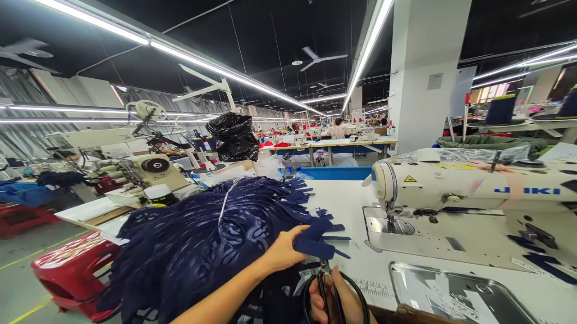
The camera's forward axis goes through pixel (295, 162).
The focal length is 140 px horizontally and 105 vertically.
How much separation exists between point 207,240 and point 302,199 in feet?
1.150

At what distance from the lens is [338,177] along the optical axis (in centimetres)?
100.9

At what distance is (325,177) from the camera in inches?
40.46

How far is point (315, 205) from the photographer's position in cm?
54.2

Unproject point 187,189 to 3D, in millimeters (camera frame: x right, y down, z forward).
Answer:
(-483, 159, 639)

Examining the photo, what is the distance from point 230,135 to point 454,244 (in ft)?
2.542

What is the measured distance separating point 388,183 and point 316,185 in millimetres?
450

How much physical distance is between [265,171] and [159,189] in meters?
0.523

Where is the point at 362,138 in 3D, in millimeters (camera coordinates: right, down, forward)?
(950, -455, 2026)

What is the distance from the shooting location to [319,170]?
1005 mm

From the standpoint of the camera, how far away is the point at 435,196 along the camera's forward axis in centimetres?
27.4

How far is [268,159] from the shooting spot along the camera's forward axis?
973mm

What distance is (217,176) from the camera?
40.49 inches

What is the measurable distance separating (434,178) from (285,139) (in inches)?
88.79

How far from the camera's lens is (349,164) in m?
1.931

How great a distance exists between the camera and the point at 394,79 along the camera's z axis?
2.323 metres

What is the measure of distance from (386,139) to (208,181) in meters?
2.310

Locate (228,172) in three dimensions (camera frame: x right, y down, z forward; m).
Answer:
(-0.500, 0.098, 1.059)
